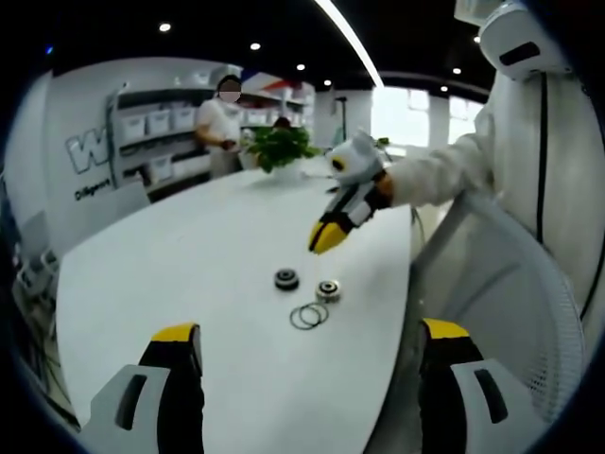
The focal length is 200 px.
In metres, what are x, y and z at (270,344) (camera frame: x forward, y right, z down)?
(0.238, -0.048, 0.151)

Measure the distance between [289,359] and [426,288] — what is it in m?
0.275

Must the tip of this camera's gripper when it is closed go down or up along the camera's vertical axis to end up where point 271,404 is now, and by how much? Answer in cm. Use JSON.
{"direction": "down", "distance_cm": 13.2}

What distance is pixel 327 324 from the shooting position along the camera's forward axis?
0.268m

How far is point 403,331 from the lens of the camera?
0.843ft

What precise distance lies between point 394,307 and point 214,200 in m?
0.807

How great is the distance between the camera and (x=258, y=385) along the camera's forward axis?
0.182 meters

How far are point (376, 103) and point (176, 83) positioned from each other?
15.409ft

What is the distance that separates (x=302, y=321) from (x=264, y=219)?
0.390 m

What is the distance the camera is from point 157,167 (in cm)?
174.4

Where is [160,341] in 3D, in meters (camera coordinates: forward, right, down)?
(0.067, -0.071, 0.053)

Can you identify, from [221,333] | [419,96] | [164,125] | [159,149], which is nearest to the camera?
[221,333]

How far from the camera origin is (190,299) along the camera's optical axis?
0.994 feet

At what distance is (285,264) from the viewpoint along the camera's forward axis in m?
0.402

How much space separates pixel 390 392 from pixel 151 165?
8.344ft

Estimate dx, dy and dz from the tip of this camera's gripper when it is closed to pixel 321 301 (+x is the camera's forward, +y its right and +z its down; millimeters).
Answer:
(195, 21, 52)

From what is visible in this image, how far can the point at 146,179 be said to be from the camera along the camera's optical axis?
1777mm

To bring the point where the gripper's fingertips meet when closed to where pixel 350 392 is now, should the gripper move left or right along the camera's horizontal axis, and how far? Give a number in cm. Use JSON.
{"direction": "right", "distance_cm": 4.6}

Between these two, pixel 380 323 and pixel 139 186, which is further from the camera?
pixel 139 186

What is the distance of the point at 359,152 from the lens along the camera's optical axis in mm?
271

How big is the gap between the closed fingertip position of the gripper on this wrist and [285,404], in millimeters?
142

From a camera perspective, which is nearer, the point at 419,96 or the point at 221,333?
the point at 221,333

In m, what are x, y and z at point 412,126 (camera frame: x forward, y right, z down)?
(4.094, 2.689, -2.703)

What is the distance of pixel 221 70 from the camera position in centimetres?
195.3

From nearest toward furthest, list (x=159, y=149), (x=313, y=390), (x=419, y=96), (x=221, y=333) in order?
(x=313, y=390)
(x=221, y=333)
(x=159, y=149)
(x=419, y=96)

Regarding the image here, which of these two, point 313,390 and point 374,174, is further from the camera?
point 374,174

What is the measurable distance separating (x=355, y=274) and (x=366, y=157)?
213 millimetres
